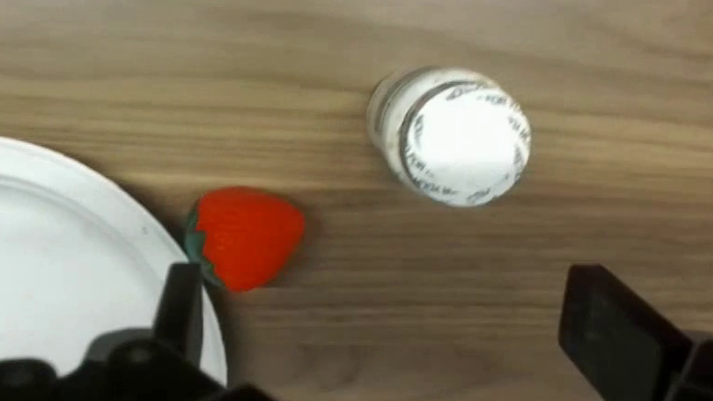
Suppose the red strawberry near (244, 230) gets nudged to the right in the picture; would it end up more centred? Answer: yes
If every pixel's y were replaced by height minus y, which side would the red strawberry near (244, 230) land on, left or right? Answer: left
